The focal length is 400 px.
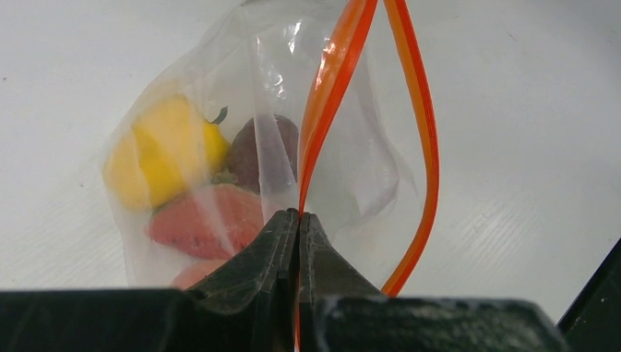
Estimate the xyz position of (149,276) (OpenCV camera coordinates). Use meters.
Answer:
(-0.120, 0.075, 0.298)

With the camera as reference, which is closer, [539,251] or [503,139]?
[539,251]

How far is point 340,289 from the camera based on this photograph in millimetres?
80

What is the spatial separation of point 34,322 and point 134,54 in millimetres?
390

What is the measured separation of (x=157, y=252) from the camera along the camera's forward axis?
0.297m

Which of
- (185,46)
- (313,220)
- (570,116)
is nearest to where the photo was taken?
(313,220)

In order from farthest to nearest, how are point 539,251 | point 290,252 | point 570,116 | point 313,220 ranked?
point 570,116
point 539,251
point 313,220
point 290,252

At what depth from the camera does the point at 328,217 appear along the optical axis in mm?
328

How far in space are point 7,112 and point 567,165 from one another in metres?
0.515

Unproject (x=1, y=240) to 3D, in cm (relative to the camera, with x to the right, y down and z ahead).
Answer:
(-23.3, 4.9, 30.0)

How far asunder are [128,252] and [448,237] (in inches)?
10.35

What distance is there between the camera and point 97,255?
0.306m

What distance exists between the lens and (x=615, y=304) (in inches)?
13.51

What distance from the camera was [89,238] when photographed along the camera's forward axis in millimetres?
309

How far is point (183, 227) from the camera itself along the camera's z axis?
286 millimetres

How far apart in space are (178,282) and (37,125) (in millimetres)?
187

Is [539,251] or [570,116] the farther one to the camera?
[570,116]

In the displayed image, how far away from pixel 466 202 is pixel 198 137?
239 mm

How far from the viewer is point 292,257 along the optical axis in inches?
4.41

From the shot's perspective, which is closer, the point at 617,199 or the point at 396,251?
the point at 396,251

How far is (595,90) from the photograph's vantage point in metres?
0.430

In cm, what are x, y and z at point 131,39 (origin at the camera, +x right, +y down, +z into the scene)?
(-17.0, -13.0, 37.8)

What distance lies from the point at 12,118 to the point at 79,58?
0.077m
